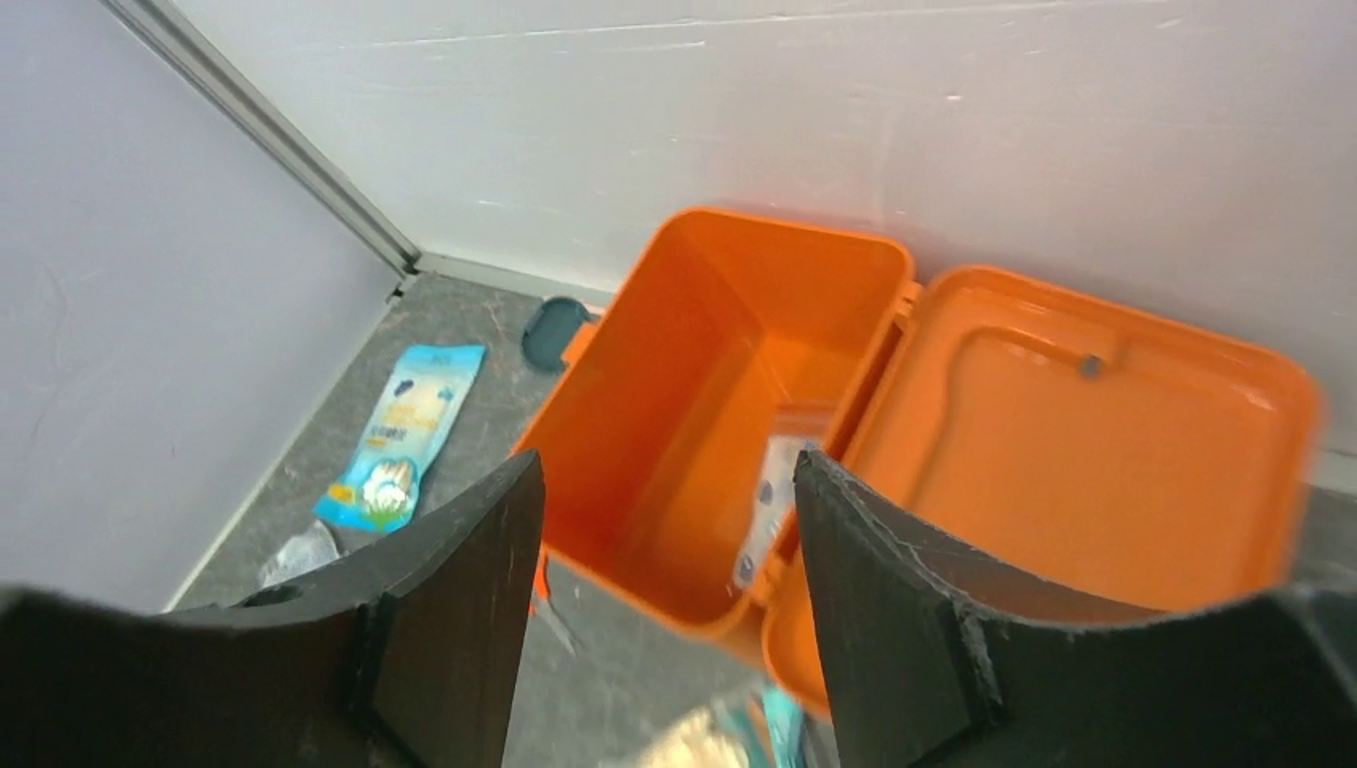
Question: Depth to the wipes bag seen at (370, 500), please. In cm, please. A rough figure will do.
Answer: Estimated at 55 centimetres.

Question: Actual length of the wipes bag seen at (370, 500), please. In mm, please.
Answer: 174 millimetres, roughly.

